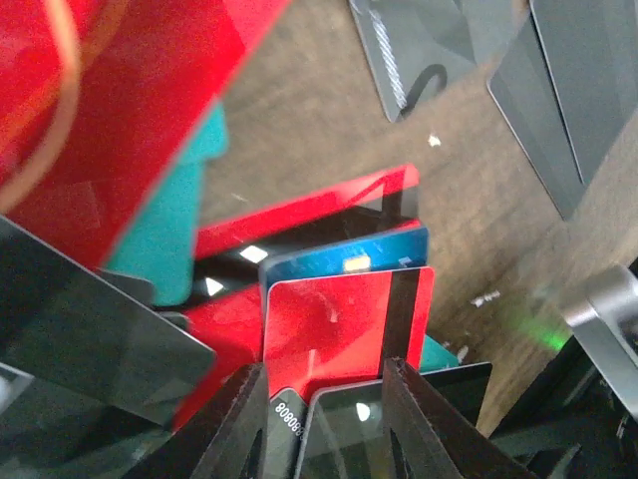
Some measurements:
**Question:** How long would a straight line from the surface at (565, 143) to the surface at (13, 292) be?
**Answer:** 0.17 m

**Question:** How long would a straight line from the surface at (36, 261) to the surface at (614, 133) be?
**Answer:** 0.21 m

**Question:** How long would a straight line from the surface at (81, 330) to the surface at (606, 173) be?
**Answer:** 0.21 m

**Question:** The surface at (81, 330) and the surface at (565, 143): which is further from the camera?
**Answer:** the surface at (565, 143)

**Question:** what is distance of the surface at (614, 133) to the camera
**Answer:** 0.17 m

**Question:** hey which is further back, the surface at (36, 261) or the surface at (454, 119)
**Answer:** the surface at (454, 119)

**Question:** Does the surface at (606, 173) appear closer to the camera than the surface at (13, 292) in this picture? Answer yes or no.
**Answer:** no

